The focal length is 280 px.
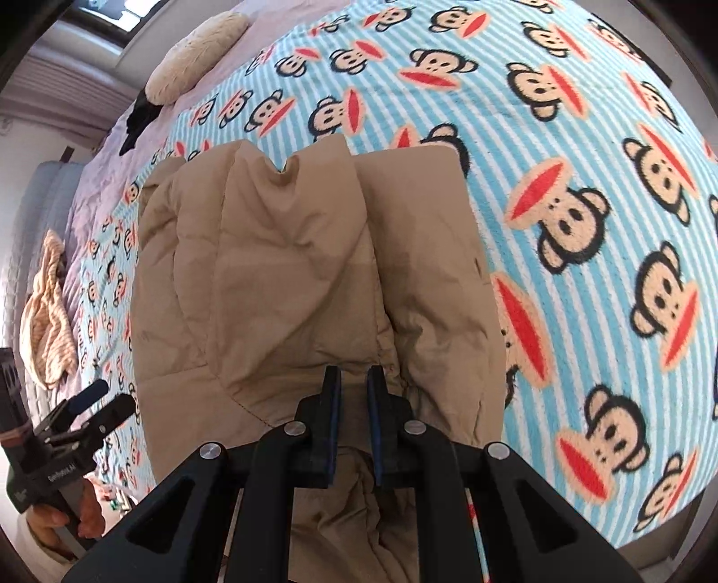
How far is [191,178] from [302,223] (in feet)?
0.329

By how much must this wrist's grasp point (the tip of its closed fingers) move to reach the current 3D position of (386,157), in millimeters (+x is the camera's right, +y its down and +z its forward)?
(18, -117, 4)

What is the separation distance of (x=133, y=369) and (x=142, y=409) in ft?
1.208

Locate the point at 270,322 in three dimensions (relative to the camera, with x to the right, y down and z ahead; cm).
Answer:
(-3.6, 0.8, 12.0)

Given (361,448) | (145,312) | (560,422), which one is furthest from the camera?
(145,312)

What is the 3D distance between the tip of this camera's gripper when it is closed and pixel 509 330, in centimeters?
10.9

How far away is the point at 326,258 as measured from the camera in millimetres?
116

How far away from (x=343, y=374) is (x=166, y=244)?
15.0cm

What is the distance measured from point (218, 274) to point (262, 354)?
46 mm

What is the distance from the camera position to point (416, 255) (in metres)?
0.119

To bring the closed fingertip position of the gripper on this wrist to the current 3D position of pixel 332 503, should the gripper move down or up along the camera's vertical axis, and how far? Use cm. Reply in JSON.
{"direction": "down", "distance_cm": 4.9}

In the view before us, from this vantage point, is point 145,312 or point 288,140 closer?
point 145,312

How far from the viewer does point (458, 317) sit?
11.4 centimetres

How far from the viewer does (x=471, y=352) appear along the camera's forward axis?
11.1 centimetres

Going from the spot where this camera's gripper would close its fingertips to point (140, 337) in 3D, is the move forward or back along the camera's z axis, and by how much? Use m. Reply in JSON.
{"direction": "forward", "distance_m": 0.023}

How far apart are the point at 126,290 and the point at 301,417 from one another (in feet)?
1.923

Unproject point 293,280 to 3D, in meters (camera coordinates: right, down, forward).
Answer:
(-0.026, -0.011, 0.119)

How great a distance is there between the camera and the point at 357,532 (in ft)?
0.300

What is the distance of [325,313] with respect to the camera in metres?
0.122

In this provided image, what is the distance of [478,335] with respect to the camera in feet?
0.372

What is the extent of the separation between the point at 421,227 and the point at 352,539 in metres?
0.147

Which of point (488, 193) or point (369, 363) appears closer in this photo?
point (369, 363)

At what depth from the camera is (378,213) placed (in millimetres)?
126

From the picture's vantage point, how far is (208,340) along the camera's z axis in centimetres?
13.0

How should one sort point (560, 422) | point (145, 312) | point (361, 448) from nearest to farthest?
point (361, 448)
point (560, 422)
point (145, 312)

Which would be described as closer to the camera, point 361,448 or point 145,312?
point 361,448

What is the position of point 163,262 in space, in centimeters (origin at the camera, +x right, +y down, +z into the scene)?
(-12.9, -3.0, 15.5)
